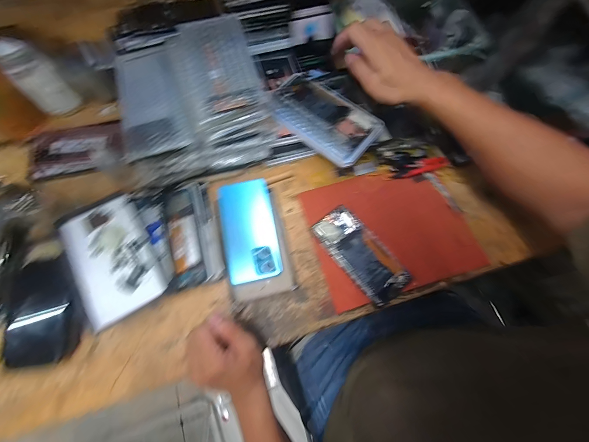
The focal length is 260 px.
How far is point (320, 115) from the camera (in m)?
0.429
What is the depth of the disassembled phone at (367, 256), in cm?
42.0
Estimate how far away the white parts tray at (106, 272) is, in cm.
39.3
